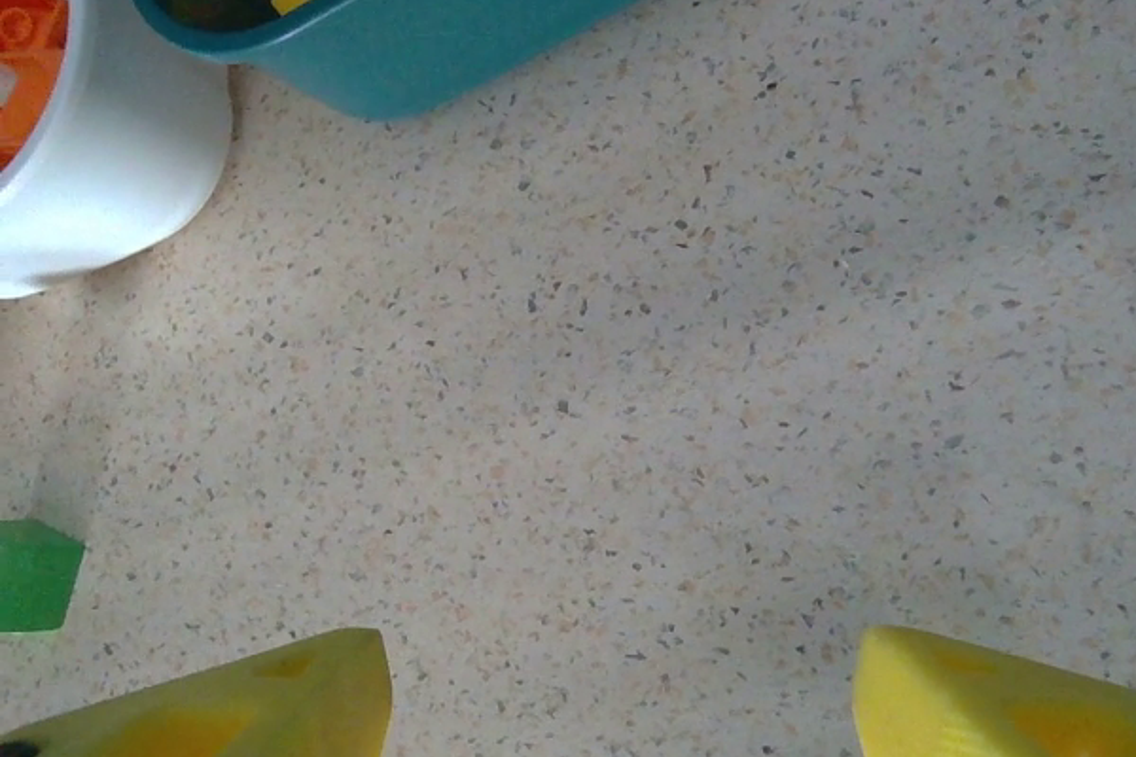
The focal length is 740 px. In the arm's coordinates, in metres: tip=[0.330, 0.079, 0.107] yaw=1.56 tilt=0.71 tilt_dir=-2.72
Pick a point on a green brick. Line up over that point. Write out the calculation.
Green brick: at (35, 576)
Spot straight below the gripper: (754, 593)
Offset right in the image ≈ -0.246 m
Offset up in the image ≈ 0.001 m
Image right, in the arm's axes = (cos(yaw), sin(yaw)) = (cos(1.56), sin(1.56)) = (0.011, 1.000)
Image up, in the arm's axes = (-sin(yaw), cos(yaw)) = (-1.000, 0.011)
Move = offset right * image right + offset up * image up = -0.246 * (0.011, 1.000) + 0.001 * (-1.000, 0.011) = (-0.004, -0.246) m
New position = tip + move = (0.330, 0.079) + (-0.004, -0.246) = (0.326, -0.167) m
Length of the move = sqrt((-0.004)^2 + (-0.246)^2) = 0.246 m
Lined up already (within 0.02 m)? 0.246 >= 0.02, so no
